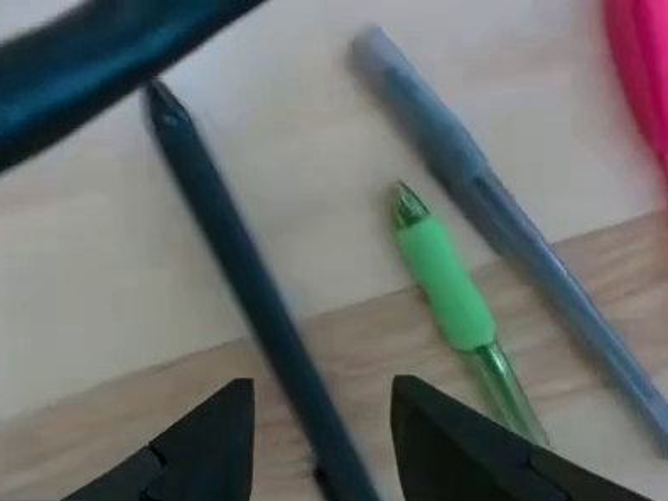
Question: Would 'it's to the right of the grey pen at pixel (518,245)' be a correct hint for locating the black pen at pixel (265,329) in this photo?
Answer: no

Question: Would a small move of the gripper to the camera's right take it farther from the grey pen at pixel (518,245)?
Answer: no

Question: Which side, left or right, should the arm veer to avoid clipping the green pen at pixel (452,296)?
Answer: left

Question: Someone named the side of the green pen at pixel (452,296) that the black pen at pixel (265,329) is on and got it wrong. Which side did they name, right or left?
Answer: right

